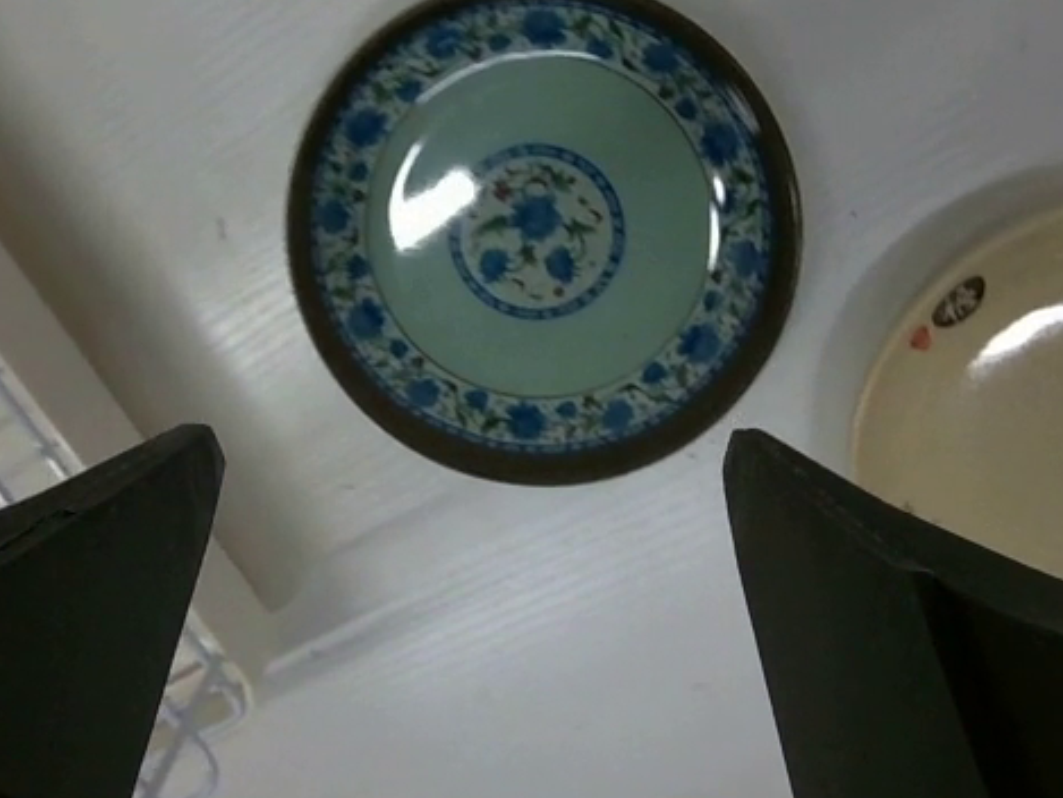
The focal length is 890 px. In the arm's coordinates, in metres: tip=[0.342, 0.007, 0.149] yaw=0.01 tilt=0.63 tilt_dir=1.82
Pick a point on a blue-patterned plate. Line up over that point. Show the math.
Blue-patterned plate: pixel (545, 207)
Going straight down, the gripper lands at: (559, 287)
Error right in the image ≈ -0.005 m
Error up in the image ≈ 0.024 m
Image right, in the arm's axes = (cos(yaw), sin(yaw)) = (cos(0.01), sin(0.01)) = (1.000, 0.010)
Image up, in the arm's axes = (-sin(yaw), cos(yaw)) = (-0.010, 1.000)
Move = error right × image right + error up × image up = -0.005 × (1.000, 0.010) + 0.024 × (-0.010, 1.000) = (-0.005, 0.024) m
Target = tip + move = (0.342, 0.007) + (-0.005, 0.024) = (0.337, 0.031) m
Distance to move = √((-0.005)² + 0.024²) = 0.025 m
Lined up to begin with (within 0.02 m)? 0.025 ≥ 0.02, so no
